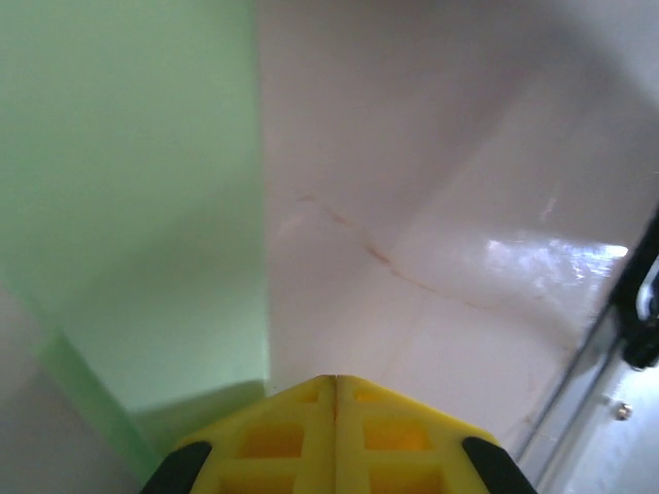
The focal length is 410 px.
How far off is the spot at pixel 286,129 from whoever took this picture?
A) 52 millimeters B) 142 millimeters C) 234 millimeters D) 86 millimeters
D
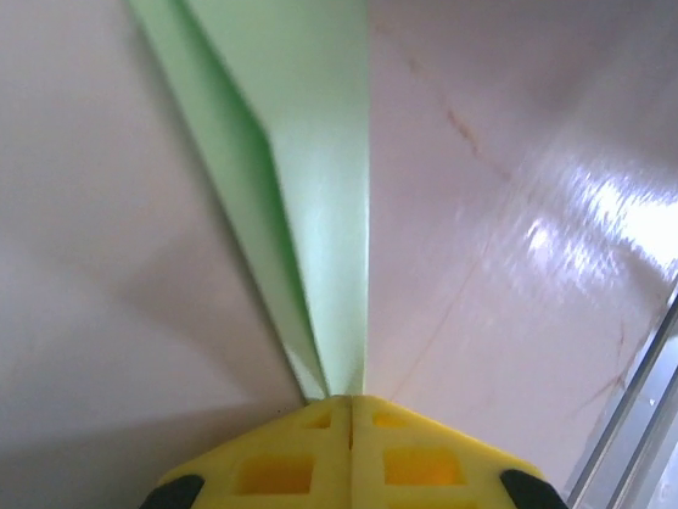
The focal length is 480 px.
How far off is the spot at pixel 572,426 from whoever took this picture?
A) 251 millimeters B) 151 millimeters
B
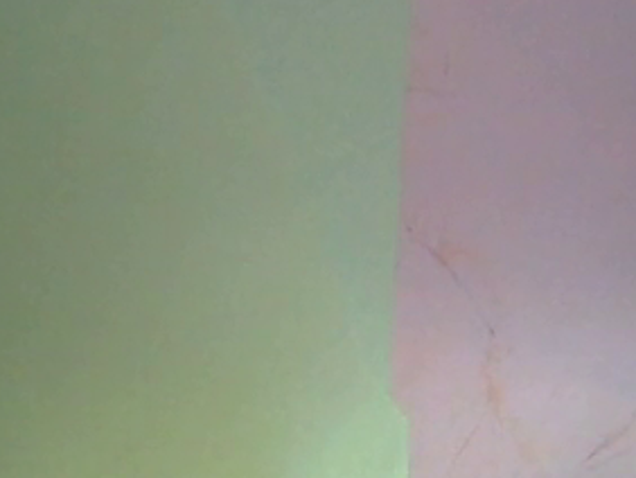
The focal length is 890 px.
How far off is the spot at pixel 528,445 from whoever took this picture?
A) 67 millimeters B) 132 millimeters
B
